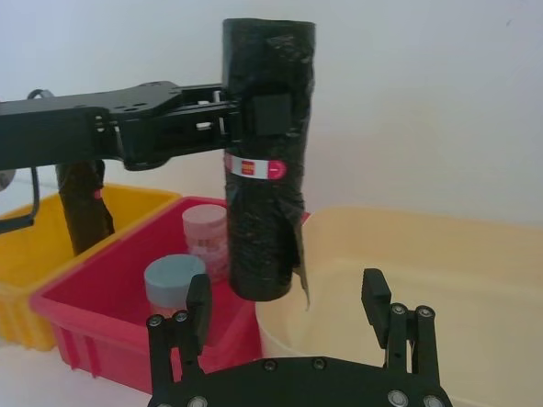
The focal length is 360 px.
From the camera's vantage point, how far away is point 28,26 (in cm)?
57.0

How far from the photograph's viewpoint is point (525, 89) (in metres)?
0.370

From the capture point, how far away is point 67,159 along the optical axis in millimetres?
163

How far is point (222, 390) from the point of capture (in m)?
0.104

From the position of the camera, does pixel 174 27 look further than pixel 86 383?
Yes

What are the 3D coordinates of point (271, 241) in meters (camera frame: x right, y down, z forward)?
(0.000, 0.020, 0.195)

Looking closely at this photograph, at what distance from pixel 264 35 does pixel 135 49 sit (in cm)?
45.2

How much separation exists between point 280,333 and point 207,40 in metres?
0.377

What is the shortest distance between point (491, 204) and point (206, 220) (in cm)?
33.8

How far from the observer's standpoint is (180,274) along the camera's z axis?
0.294m

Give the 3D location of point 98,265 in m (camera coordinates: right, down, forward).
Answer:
(-0.167, 0.060, 0.347)

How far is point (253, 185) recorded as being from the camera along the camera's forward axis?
0.593 feet

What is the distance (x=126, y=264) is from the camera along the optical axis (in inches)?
15.05

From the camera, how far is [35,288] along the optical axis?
0.299 metres

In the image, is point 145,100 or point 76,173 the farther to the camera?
point 76,173

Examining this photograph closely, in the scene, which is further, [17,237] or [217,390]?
[17,237]

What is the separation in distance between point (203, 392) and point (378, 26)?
40.1 centimetres
